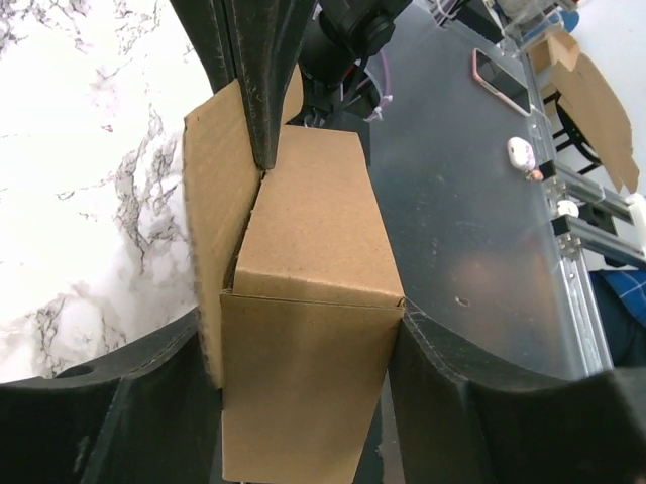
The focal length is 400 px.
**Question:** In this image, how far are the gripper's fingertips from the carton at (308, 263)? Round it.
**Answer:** 4 centimeters

